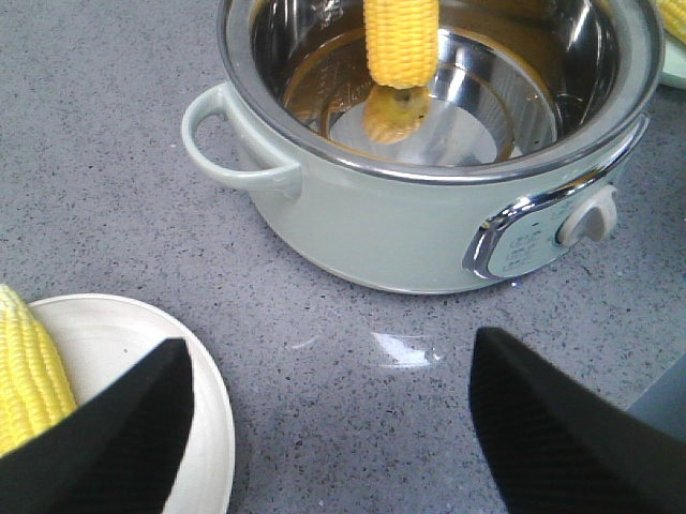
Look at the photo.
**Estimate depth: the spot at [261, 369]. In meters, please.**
0.333

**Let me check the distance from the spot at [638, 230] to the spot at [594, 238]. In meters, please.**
0.121

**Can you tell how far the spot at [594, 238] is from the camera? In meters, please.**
0.282

